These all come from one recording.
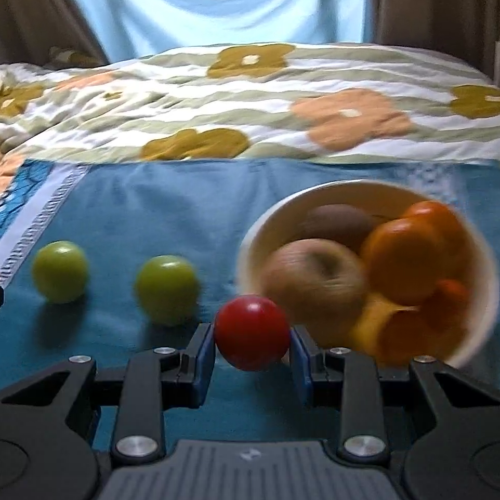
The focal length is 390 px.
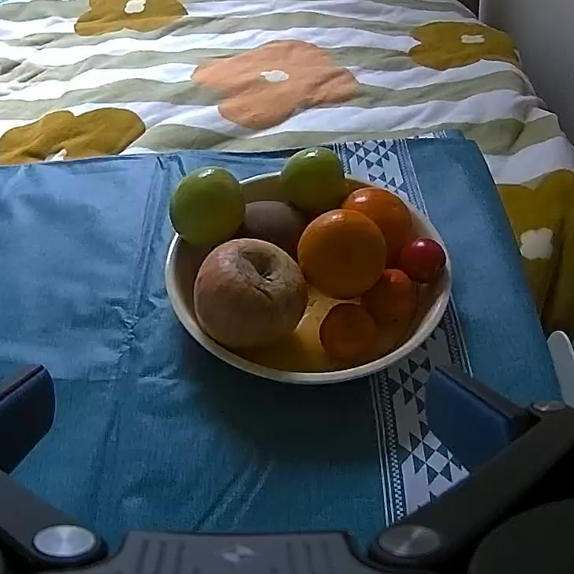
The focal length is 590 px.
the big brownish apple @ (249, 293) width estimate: 70 millimetres
